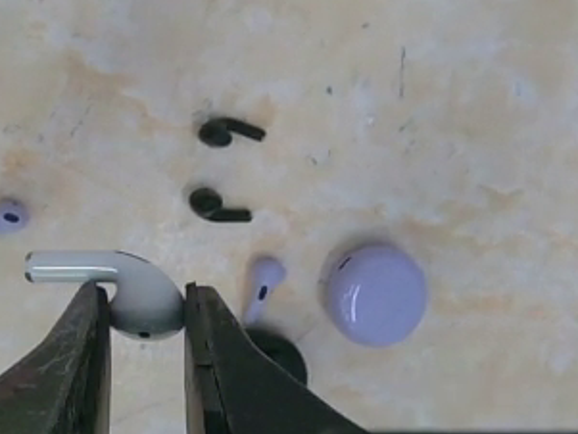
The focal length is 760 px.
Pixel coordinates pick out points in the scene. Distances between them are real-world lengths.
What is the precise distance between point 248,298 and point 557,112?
19.0 centimetres

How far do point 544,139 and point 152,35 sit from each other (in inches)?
8.38

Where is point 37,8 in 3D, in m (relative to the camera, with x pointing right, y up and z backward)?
(-0.108, 0.090, -0.309)

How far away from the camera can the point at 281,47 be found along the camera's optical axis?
0.352m

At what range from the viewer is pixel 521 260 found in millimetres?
420

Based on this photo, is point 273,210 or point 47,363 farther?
point 273,210

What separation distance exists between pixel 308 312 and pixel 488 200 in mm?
111

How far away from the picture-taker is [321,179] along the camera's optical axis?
37.0 centimetres

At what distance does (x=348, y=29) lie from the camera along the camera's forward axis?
0.363m

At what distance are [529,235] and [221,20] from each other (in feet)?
0.658

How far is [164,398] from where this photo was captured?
0.359 meters

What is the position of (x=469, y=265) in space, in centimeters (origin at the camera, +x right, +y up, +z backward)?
(9.2, -2.5, -40.9)

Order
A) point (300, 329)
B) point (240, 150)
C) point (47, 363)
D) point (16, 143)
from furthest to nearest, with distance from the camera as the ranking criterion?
point (300, 329) > point (240, 150) > point (16, 143) > point (47, 363)

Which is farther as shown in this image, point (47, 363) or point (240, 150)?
point (240, 150)

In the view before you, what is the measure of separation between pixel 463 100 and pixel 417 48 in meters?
0.037

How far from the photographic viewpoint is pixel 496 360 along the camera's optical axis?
42.5 cm

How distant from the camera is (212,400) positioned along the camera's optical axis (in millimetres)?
89

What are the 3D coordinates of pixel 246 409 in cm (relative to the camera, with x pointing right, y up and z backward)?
(-0.5, -2.1, -8.5)

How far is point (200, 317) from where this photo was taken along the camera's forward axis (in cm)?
11.9

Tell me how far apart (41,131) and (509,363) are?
0.276 m

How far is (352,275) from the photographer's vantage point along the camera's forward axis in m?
0.367

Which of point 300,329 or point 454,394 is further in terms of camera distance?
point 454,394

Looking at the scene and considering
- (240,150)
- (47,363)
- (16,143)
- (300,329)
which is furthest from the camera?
(300,329)
